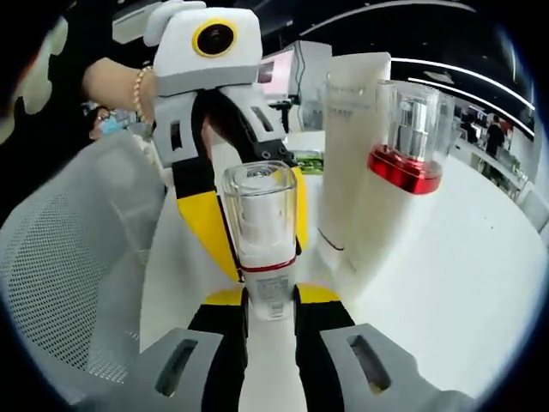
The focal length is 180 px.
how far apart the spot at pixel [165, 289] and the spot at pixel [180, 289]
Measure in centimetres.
approx 1.9cm

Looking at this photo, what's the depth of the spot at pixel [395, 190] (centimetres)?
About 7.0cm.

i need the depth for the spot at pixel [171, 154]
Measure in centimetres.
8.7cm.

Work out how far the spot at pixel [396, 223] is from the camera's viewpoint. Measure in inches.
Maybe 2.9in.

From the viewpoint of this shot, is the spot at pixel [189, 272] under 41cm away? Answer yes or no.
Yes

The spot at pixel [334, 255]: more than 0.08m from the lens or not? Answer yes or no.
Yes

